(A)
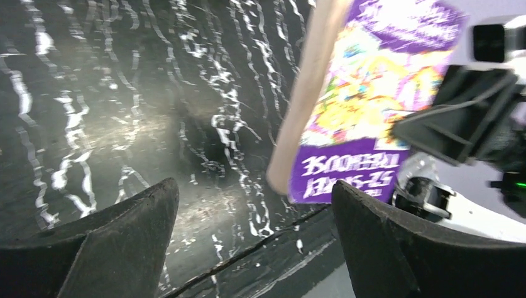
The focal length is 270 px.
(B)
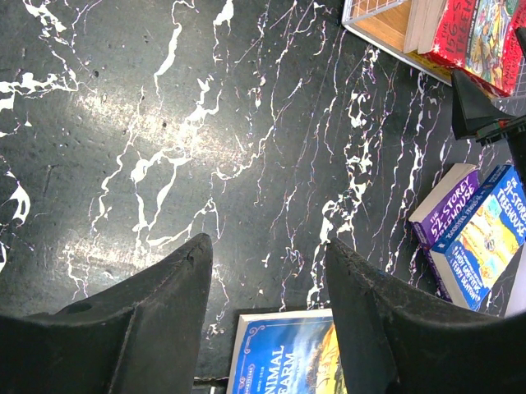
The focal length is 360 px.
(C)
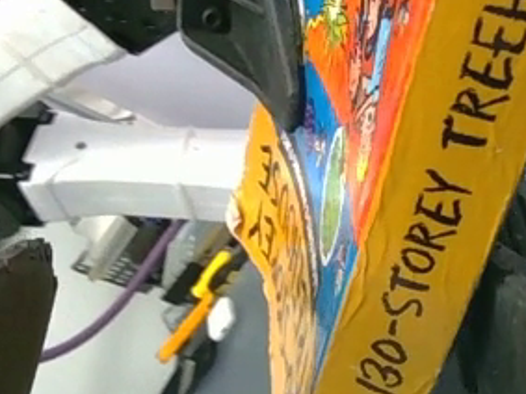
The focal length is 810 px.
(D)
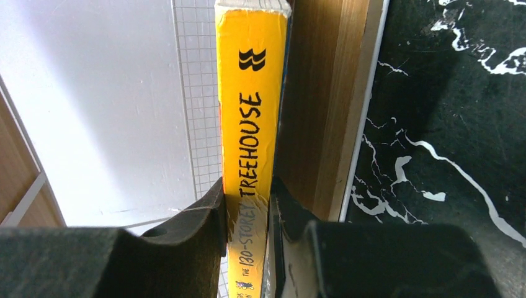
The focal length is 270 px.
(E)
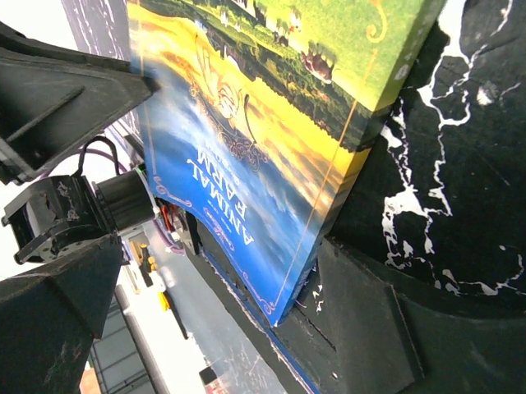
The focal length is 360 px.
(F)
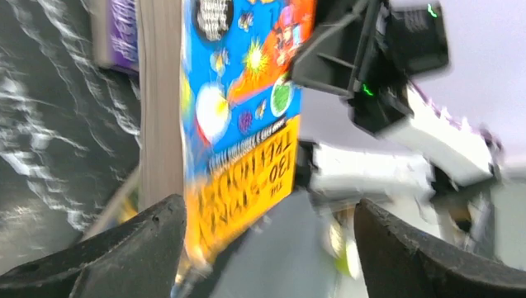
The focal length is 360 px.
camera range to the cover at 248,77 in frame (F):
20.1 cm
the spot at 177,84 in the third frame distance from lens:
84.6 cm
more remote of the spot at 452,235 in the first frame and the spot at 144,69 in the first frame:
the spot at 144,69 in the first frame
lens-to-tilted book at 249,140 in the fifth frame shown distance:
15.8 cm
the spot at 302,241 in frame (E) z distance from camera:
15.5 cm
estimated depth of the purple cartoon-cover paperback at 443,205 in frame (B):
49.5 cm
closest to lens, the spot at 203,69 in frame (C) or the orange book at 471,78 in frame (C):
the orange book at 471,78 in frame (C)
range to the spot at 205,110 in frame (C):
86.7 cm
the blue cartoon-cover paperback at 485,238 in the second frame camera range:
51.5 cm
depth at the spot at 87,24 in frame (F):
43.0 cm
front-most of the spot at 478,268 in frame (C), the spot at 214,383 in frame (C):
the spot at 478,268 in frame (C)
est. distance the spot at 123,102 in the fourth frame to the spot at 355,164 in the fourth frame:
36.5 cm
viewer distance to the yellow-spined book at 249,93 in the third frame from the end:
8.7 cm
